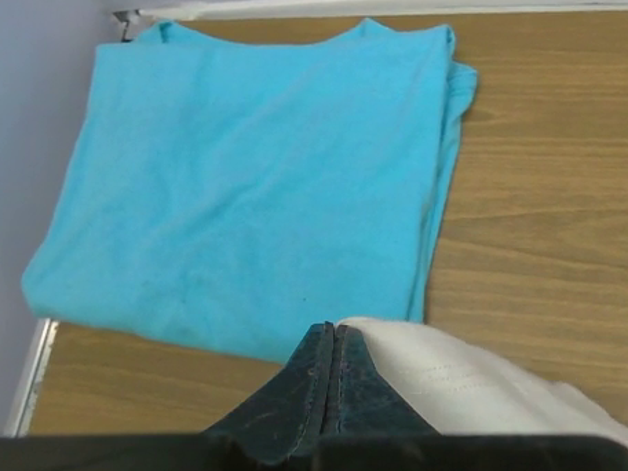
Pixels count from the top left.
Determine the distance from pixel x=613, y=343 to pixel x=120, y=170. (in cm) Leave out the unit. 31.1
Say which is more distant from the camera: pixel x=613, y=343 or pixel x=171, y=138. pixel x=171, y=138
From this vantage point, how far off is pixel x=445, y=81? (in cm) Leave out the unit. 30.8
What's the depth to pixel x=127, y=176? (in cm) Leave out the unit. 36.2
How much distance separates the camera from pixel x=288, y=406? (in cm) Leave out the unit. 8.7
